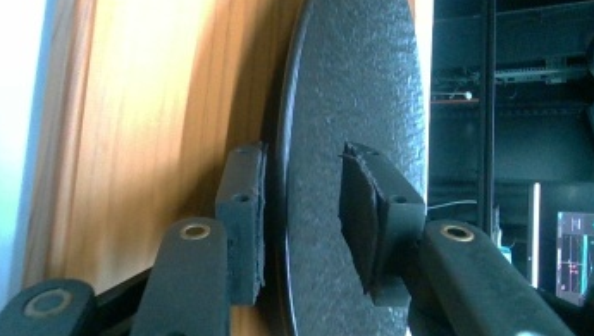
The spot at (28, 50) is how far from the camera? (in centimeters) Close to 6.5 cm.
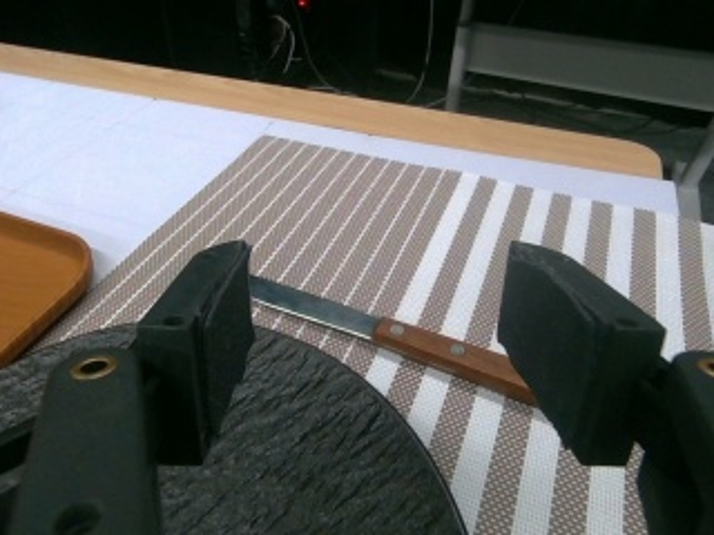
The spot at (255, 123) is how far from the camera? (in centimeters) Close to 37.2 cm.
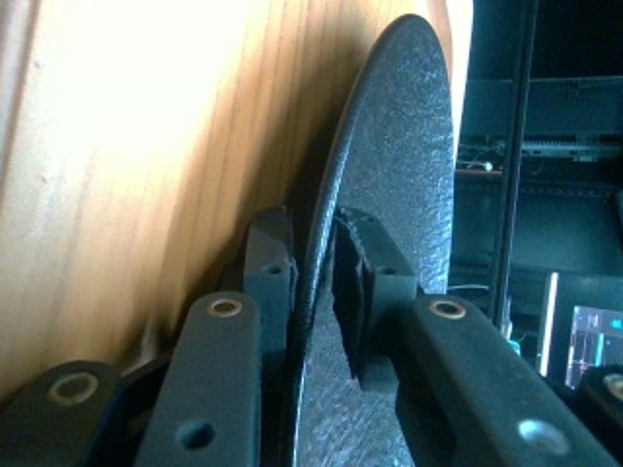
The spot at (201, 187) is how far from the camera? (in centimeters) Close to 9.3 cm.
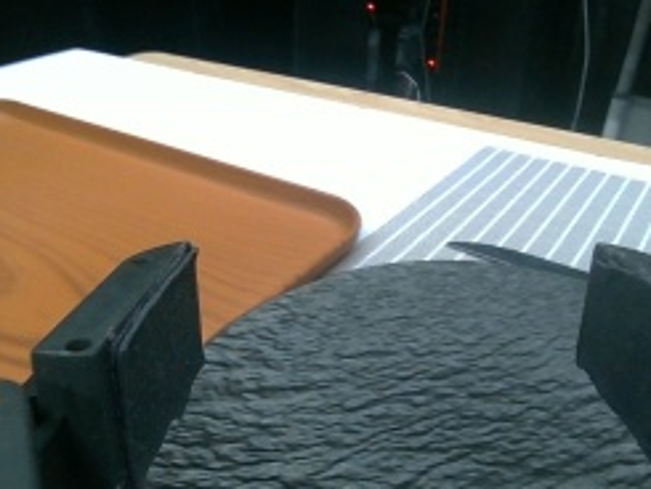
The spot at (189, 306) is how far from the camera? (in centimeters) Close to 9.5 cm.
